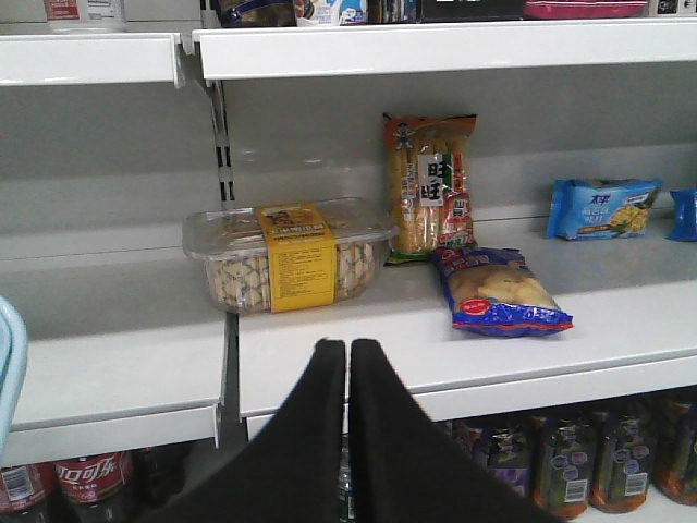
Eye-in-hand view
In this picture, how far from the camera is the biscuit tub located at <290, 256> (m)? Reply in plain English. The biscuit tub located at <290, 256> is at a depth of 0.583 meters.
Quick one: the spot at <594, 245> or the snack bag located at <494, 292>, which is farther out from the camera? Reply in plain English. Between the snack bag located at <494, 292> and the spot at <594, 245>, the greater distance from the camera belongs to the spot at <594, 245>.
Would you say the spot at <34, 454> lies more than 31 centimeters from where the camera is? Yes
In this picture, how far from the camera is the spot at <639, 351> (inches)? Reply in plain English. The depth of the spot at <639, 351> is 21.0 inches.
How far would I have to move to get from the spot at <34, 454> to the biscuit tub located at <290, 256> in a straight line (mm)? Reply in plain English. The segment joining the spot at <34, 454> and the biscuit tub located at <290, 256> has a length of 288 millimeters.
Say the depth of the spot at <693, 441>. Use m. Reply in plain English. The estimated depth of the spot at <693, 441> from the camera is 0.718 meters.
